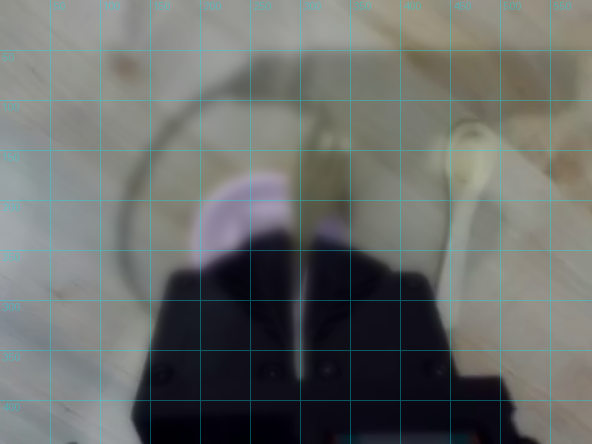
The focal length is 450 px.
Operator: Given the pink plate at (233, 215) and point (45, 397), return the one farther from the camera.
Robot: Point (45, 397).
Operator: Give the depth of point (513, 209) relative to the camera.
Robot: 9.2 inches.
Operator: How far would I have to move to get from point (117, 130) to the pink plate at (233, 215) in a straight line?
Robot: 2.8 inches.
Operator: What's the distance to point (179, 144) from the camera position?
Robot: 8.9 inches.
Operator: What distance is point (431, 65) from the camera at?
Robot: 8.5 inches.
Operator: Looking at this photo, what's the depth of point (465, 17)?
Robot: 8.3 inches.
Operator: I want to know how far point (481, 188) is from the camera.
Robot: 9.0 inches.
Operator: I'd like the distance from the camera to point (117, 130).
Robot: 8.8 inches.
